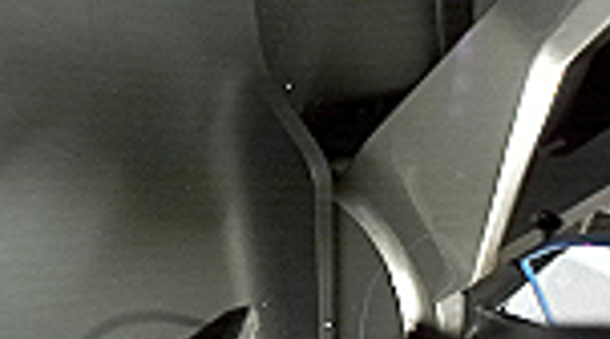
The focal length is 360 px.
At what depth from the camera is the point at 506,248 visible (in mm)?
141

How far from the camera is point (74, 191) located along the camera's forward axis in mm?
151

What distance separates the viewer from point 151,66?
159 millimetres

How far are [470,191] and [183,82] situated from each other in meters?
0.132

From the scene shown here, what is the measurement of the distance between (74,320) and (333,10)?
22.8 centimetres

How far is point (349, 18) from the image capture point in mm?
249

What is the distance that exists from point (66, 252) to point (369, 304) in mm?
145

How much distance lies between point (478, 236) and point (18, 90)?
0.184m

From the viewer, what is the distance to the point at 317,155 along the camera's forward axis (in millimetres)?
172

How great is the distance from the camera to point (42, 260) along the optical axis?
14.9 centimetres

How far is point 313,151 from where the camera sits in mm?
172

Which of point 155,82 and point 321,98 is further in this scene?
point 321,98

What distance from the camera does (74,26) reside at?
0.462ft

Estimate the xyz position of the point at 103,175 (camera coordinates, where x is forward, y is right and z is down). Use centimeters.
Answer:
(15.7, -8.8, 0.3)

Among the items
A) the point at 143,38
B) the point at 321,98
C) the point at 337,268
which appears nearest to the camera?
the point at 143,38

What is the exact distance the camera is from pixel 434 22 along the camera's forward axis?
0.292m

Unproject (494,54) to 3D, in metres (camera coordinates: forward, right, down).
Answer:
(0.128, 0.066, -0.040)

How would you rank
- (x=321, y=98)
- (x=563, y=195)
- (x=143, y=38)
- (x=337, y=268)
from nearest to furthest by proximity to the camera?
1. (x=563, y=195)
2. (x=143, y=38)
3. (x=337, y=268)
4. (x=321, y=98)

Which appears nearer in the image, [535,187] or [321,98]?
[535,187]

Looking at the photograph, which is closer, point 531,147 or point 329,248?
point 531,147

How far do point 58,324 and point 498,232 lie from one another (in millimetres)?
191

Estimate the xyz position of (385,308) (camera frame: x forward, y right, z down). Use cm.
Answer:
(17.4, 3.9, 6.8)

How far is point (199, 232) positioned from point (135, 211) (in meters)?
0.034
